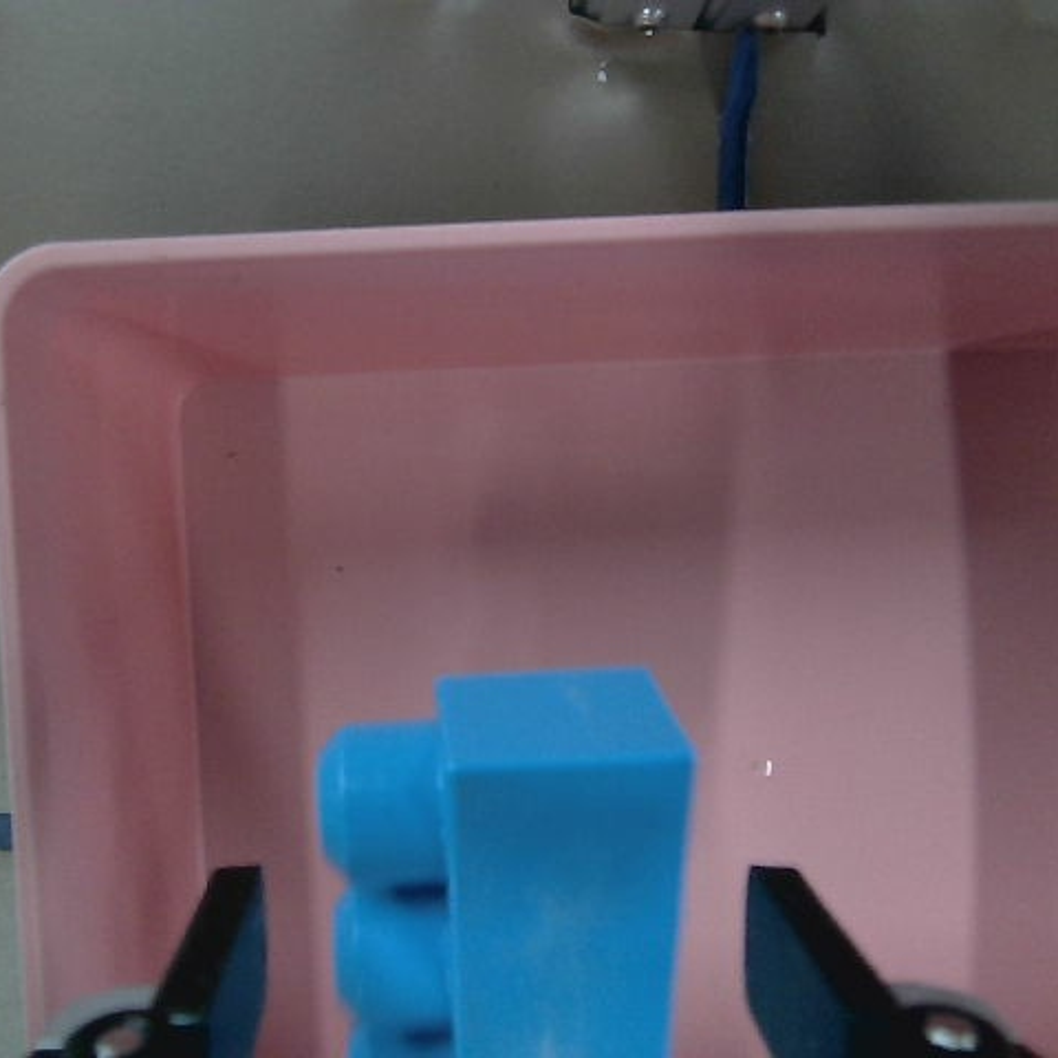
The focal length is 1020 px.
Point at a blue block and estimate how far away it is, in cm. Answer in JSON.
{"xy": [508, 836], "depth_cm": 18.2}
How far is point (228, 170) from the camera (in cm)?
29.0
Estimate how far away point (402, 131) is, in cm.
29.0
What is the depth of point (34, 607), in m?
0.19
